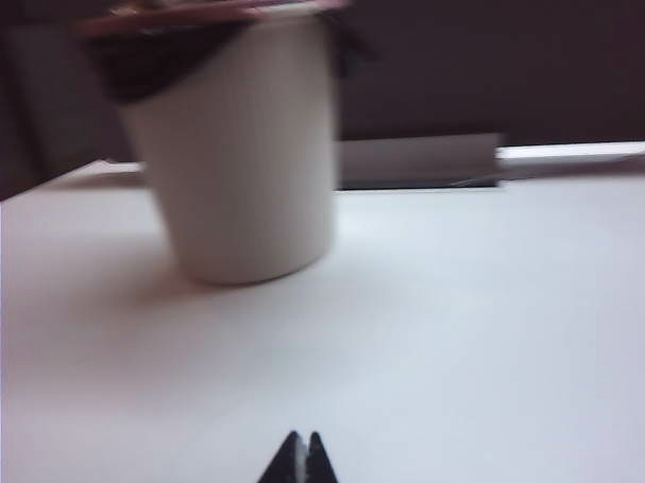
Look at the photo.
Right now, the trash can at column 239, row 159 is 14.5 inches from the gripper tips.
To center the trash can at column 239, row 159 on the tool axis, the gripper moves 3.7 inches to the left and 2.9 inches down.
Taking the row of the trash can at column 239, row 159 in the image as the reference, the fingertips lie below it.
